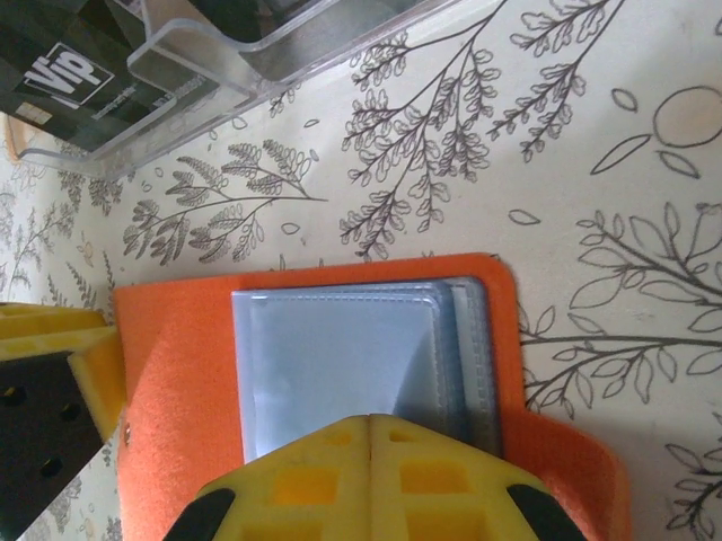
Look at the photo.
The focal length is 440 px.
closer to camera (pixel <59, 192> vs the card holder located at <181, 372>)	the card holder located at <181, 372>
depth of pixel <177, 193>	150 mm
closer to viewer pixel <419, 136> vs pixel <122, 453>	pixel <419, 136>
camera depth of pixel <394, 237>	97 mm
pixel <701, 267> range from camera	65 mm
